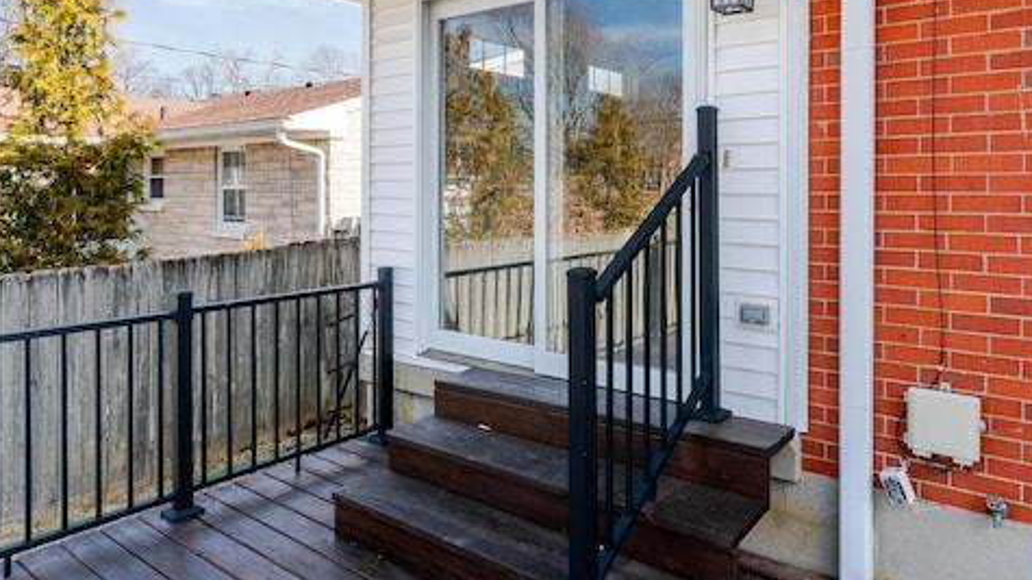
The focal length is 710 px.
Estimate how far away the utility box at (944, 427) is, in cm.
220.5
